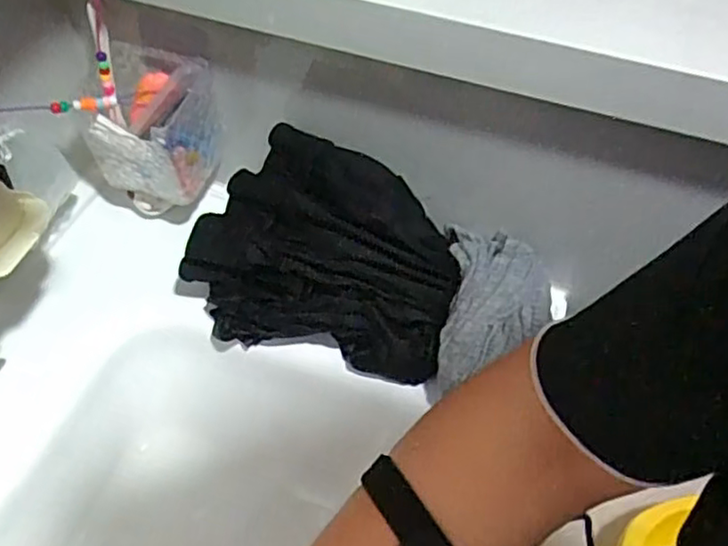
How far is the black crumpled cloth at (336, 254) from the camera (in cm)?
52.6
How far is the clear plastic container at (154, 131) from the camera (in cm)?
58.3
